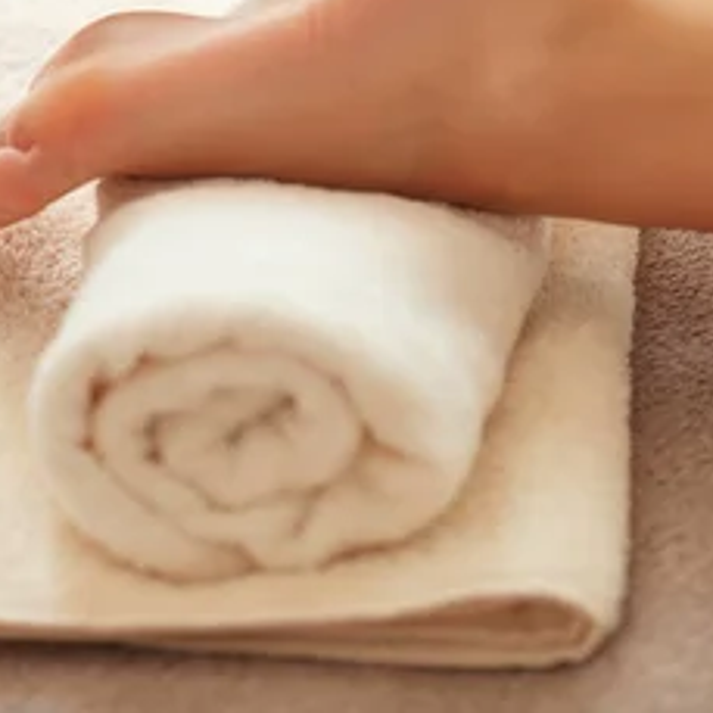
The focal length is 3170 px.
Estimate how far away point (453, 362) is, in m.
0.987
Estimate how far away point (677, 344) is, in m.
1.101
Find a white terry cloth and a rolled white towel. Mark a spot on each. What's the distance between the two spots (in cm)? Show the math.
White terry cloth: at (135, 328), depth: about 96.1 cm
Rolled white towel: at (275, 365), depth: about 96.2 cm
Difference in the image plane: about 4.4 cm
Depth difference = 96.2 - 96.1 = 0.1 cm
Total distance = sqrt(difference in the image plane^2 + depth difference^2) = sqrt(4.4^2 + 0.1^2) = 4.4 cm
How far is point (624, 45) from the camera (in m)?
1.035
